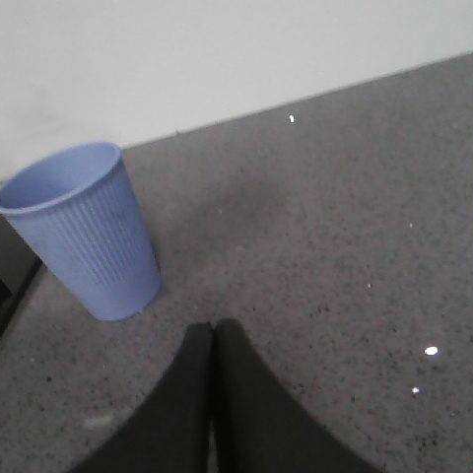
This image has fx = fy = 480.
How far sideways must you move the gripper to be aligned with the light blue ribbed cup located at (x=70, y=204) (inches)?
It comes to 3.1 inches to the left.

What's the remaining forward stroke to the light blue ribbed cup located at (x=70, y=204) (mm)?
About 155 millimeters.

